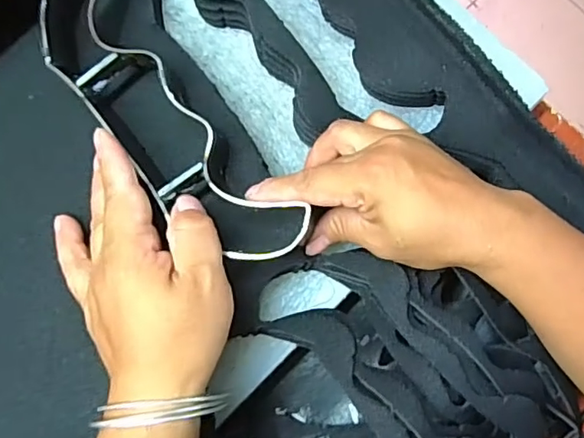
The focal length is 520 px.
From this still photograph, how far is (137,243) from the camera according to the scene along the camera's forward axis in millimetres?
301

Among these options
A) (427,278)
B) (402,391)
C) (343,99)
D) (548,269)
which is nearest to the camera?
(548,269)

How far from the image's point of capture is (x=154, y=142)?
0.363 m

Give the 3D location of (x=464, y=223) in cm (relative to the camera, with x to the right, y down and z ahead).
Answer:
(9.4, 0.3, 27.4)

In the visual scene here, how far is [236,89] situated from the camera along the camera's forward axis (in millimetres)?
381

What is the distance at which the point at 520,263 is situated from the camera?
270 millimetres

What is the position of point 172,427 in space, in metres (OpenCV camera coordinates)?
(-0.056, 0.104, 0.293)

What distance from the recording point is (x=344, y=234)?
12.73 inches

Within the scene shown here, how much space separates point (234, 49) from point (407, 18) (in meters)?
0.129

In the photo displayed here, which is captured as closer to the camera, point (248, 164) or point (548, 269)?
point (548, 269)

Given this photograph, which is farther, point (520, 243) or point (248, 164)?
point (248, 164)

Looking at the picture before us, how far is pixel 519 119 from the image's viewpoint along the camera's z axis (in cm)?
30.4

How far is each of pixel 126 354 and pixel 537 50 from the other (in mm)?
1403

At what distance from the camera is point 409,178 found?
27.8 centimetres

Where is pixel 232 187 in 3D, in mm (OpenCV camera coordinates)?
(-36, -21, 354)

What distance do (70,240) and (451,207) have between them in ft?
0.757

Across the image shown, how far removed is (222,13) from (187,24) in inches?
1.46

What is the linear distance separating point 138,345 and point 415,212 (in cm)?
15.5

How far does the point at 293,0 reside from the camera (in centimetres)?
37.8

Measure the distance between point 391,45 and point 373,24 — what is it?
1.9 cm

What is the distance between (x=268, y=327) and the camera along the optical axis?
34.3cm

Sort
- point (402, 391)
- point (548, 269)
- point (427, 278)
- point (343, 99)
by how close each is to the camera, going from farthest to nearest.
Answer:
point (343, 99) > point (427, 278) > point (402, 391) > point (548, 269)
